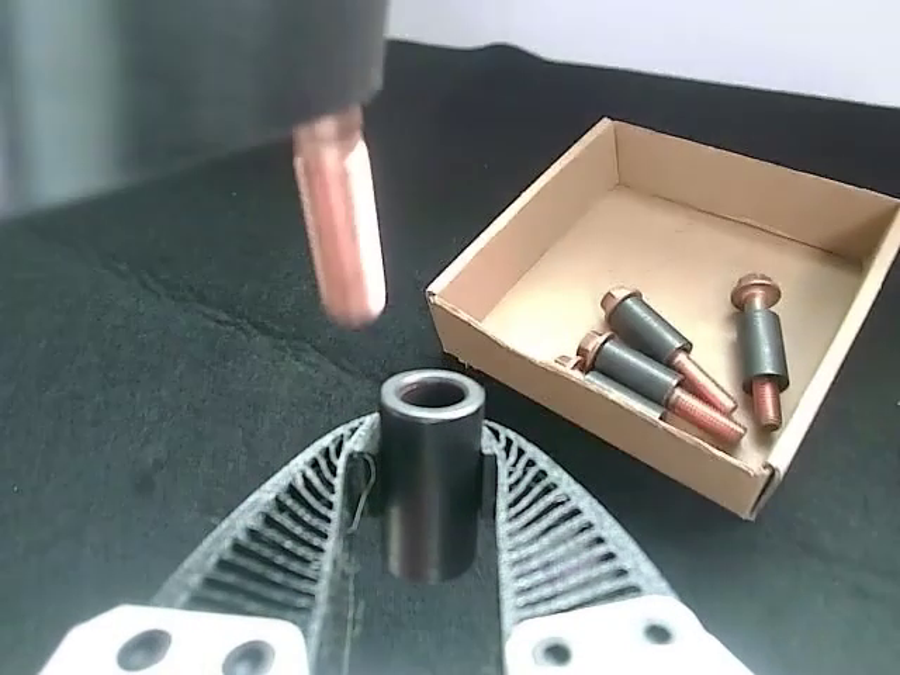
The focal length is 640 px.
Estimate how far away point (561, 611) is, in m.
0.083
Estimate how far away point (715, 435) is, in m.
0.252
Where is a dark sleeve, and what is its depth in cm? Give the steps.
Location: (432, 480)
Endpoints: (377, 474), (481, 477)
Apparent size = √((481 - 377)² + (477 - 474)²) = 104 px
Actual size ≈ 2.0 cm
Distance from the camera = focal length × actual size / apparent size = 640 × 2.0 / 104 = 12.3 cm
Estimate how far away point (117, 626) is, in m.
0.073
